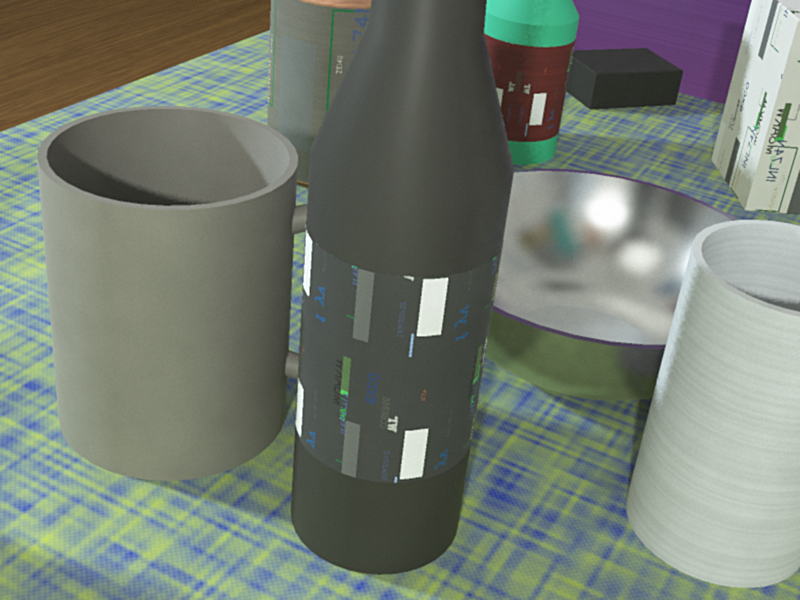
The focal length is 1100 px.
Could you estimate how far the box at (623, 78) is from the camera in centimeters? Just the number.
76.5
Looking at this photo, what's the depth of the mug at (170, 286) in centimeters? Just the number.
35.7
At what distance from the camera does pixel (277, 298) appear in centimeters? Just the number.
38.9
